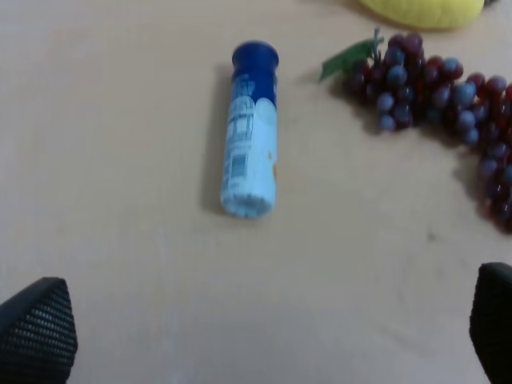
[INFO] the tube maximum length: 18 centimeters.
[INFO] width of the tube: 5 centimeters.
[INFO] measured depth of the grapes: 46 centimeters.
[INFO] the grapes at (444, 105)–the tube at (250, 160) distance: 19 centimeters.
